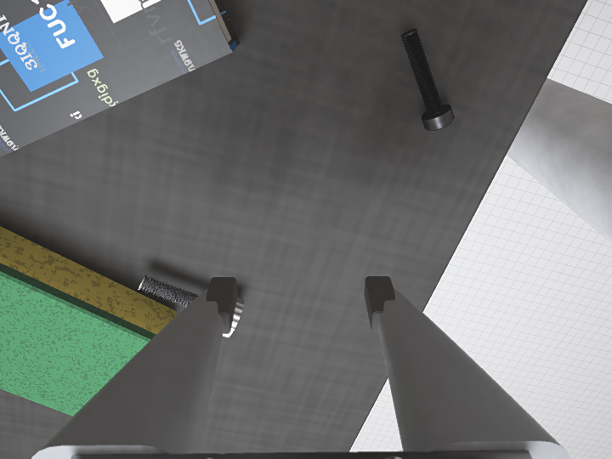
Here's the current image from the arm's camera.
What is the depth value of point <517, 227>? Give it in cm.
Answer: 113.8 cm
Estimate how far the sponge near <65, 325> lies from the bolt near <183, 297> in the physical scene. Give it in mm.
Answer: 49 mm
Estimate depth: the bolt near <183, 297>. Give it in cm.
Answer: 20.1 cm
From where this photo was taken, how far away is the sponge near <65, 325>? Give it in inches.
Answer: 7.4 in
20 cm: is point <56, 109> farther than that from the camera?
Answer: no
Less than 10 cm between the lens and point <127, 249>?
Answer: no
